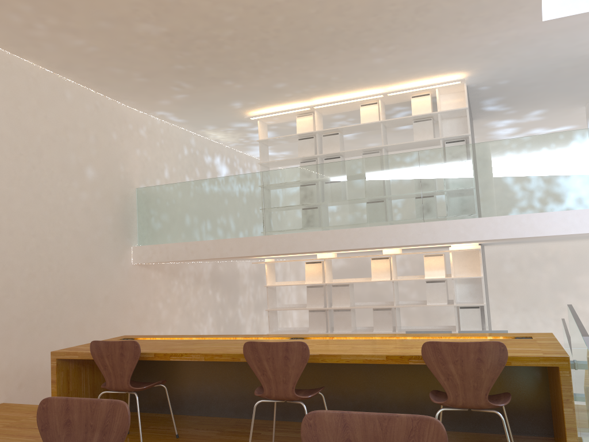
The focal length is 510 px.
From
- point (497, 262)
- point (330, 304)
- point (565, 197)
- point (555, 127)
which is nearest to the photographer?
point (565, 197)

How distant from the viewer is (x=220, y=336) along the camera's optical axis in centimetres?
376

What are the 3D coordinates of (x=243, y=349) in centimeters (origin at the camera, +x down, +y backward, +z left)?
(71, -283, 28)

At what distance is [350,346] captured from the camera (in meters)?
2.99

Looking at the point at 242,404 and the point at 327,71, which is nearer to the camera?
the point at 242,404

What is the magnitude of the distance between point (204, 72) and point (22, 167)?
2.16 meters

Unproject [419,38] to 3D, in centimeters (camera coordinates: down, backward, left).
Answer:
(-185, -517, -127)

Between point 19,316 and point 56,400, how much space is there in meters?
3.69

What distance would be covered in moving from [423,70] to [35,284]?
4.86 meters

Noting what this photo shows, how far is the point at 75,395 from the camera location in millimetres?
3619

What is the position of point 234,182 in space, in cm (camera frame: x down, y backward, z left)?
(-47, -616, 72)

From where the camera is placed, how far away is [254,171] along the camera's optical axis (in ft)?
33.3

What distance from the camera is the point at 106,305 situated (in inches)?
237

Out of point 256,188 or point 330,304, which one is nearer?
point 256,188

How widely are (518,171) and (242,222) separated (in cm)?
307

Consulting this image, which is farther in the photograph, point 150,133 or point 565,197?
point 150,133

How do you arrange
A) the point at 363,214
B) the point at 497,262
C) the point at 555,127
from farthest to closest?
the point at 497,262
the point at 555,127
the point at 363,214

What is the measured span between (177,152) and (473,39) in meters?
4.43

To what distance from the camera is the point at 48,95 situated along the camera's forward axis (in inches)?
216

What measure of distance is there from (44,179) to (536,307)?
8603 mm

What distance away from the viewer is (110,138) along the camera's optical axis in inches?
249

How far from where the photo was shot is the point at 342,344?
309 centimetres

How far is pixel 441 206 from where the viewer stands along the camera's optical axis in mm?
5264
